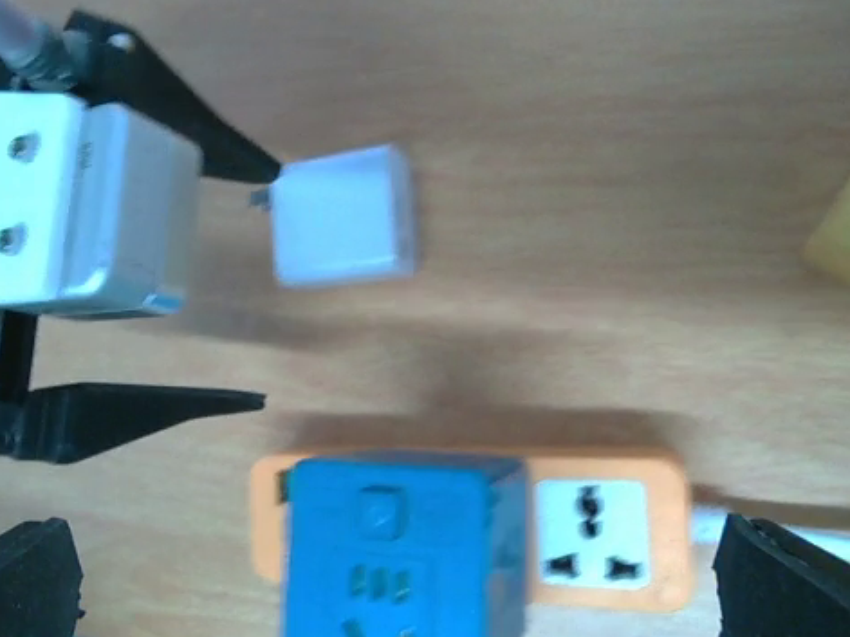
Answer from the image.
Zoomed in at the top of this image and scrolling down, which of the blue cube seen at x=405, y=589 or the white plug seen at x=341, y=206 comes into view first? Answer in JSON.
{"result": "the white plug"}
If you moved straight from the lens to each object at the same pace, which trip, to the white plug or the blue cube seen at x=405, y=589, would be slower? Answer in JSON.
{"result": "the white plug"}
